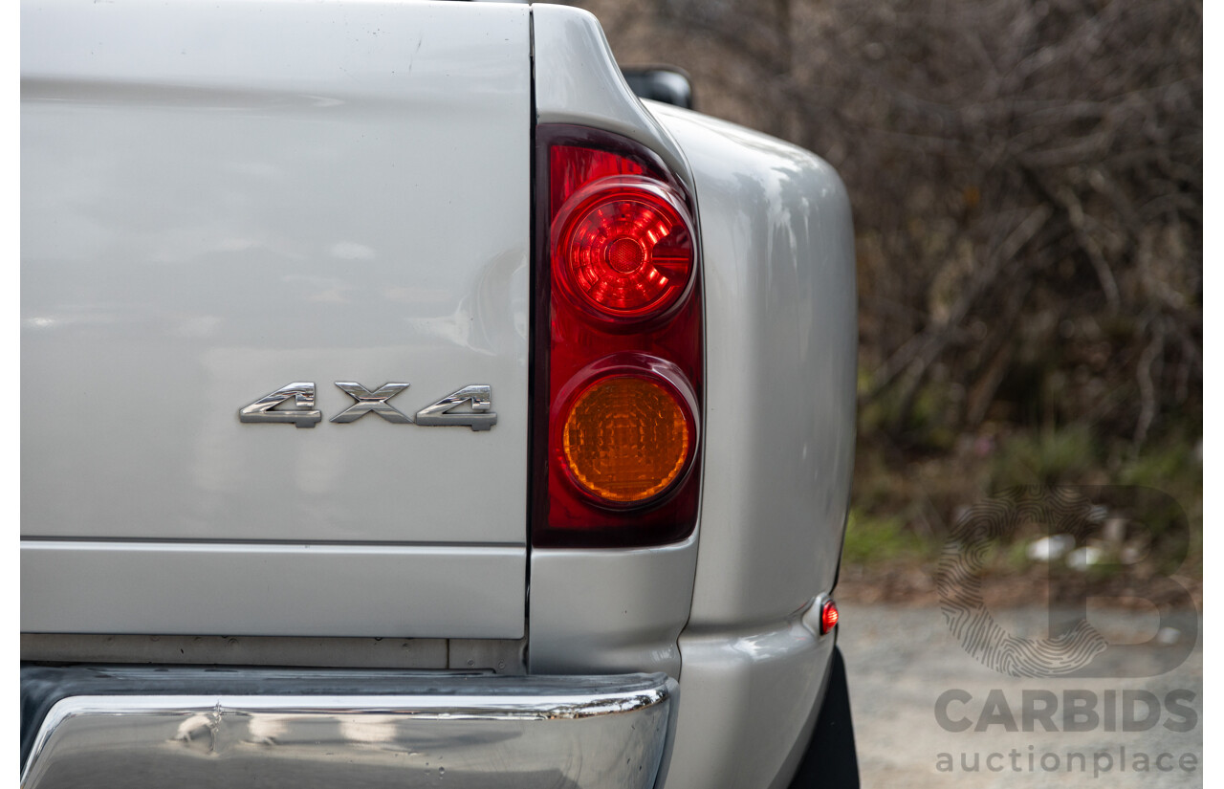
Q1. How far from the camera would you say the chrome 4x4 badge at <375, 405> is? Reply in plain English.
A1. About 5.3 feet from the camera.

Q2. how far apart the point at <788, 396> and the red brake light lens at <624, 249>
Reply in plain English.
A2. Close to 0.9 feet.

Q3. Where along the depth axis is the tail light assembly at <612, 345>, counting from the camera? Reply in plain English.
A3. Approximately 5.5 feet.

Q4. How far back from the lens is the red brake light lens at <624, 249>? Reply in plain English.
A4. That's 5.4 feet.

